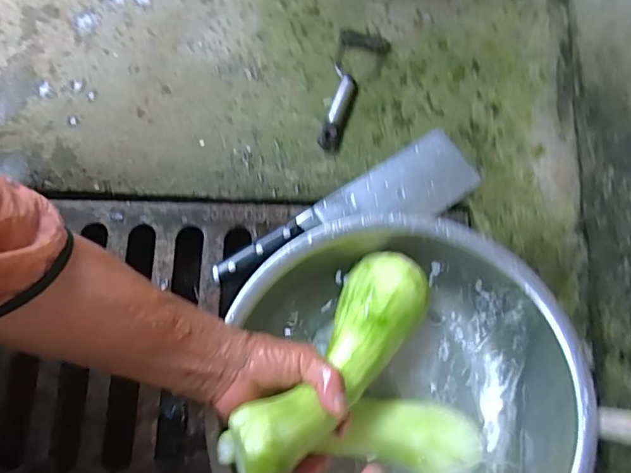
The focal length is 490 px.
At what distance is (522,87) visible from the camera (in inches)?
22.97

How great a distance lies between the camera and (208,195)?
0.56 metres

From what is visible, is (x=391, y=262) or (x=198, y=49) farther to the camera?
(x=198, y=49)

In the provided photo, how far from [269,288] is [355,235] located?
9.1 cm

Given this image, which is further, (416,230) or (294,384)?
(416,230)

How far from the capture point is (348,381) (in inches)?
15.36

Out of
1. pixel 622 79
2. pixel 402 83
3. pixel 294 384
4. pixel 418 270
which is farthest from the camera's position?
pixel 402 83

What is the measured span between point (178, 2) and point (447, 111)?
36.5cm

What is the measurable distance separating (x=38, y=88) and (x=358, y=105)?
37.9cm

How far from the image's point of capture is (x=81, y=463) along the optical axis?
48.2 cm

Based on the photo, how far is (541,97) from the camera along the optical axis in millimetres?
576

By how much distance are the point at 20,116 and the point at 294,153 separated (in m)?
0.32

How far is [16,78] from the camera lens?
58.8 cm

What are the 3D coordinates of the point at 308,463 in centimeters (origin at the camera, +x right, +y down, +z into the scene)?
(-0.5, 18.0, 39.2)

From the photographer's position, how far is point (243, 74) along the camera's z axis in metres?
0.59

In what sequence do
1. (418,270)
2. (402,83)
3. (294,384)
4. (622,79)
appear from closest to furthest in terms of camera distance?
1. (294,384)
2. (418,270)
3. (622,79)
4. (402,83)

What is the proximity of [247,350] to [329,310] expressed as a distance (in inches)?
5.11

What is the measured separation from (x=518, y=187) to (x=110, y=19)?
52.6cm

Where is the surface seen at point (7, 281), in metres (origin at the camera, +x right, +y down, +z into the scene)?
(-0.166, 0.024, 0.266)

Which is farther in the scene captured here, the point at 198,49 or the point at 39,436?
the point at 198,49

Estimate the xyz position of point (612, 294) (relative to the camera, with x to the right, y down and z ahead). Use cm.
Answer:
(28.3, 5.6, 47.1)

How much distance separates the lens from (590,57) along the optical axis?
54.3 cm

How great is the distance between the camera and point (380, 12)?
618 millimetres
